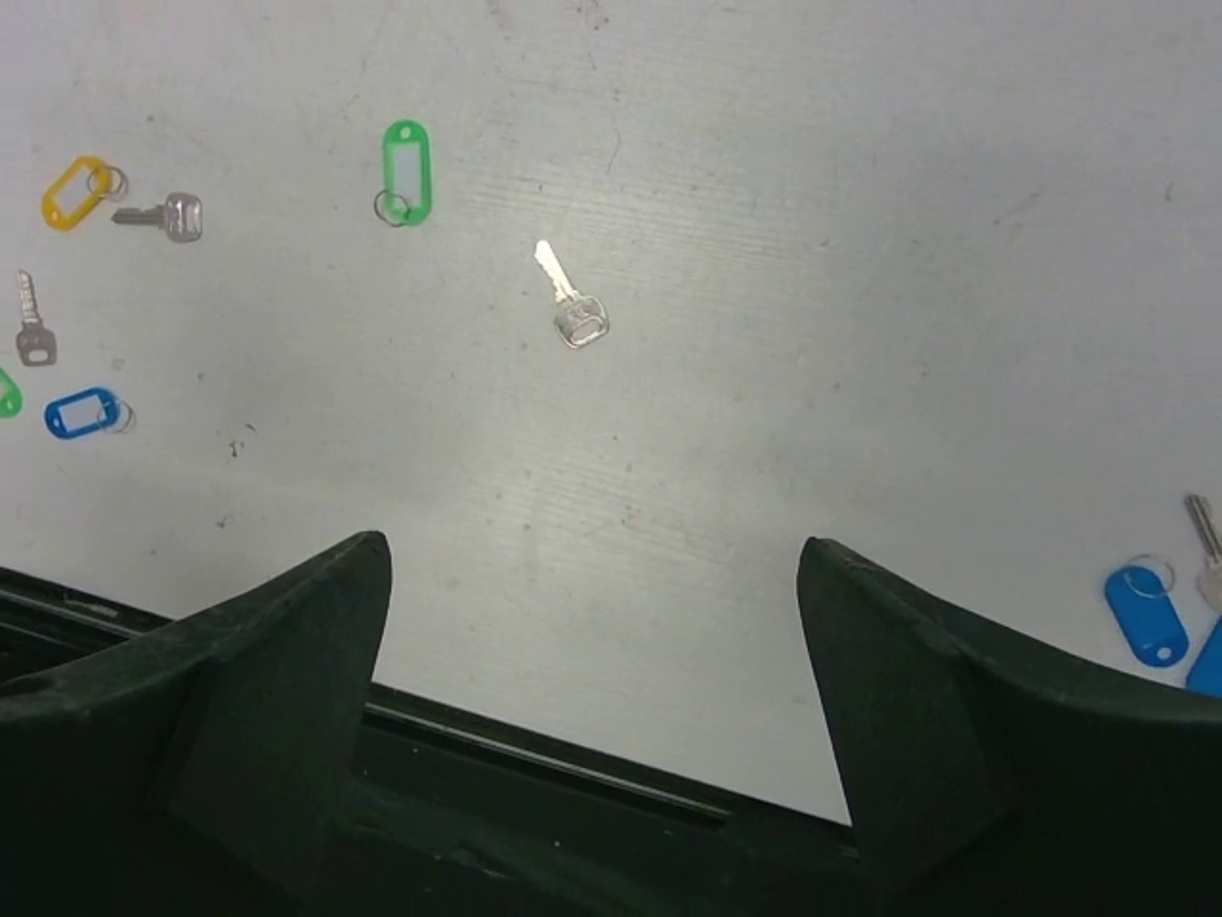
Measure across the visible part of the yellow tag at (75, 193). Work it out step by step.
Actual size ≈ 2.5 cm
Opposite edges: (59, 177), (92, 209)
Size in the image = √((92 - 59)² + (209 - 177)²) = 46 px
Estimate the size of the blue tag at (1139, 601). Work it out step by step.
Actual size ≈ 4.8 cm
Opposite edges: (1122, 568), (1172, 663)
Size in the image = √((1172 - 1122)² + (663 - 568)²) = 107 px
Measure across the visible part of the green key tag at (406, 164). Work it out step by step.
Actual size ≈ 4.8 cm
Opposite edges: (406, 121), (406, 224)
Size in the image = 224 - 121 = 103 px
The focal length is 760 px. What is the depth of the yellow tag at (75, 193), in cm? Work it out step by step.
Depth = focal length · actual size / size in the image = 760 · 2.5 / 46 = 41.3 cm
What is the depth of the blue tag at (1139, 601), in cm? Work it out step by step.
Depth = focal length · actual size / size in the image = 760 · 4.8 / 107 = 34.1 cm
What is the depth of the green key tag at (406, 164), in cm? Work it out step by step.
Depth = focal length · actual size / size in the image = 760 · 4.8 / 103 = 35.4 cm
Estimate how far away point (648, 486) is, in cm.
36.1
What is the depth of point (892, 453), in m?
0.337
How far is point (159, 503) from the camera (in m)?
0.416
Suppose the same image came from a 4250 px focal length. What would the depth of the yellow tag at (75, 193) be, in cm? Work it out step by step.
Depth = focal length · actual size / size in the image = 4250 · 2.5 / 46 = 231.0 cm
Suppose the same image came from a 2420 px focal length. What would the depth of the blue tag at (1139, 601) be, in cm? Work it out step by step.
Depth = focal length · actual size / size in the image = 2420 · 4.8 / 107 = 108.6 cm
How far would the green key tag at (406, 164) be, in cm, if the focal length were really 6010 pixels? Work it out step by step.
Depth = focal length · actual size / size in the image = 6010 · 4.8 / 103 = 280.1 cm
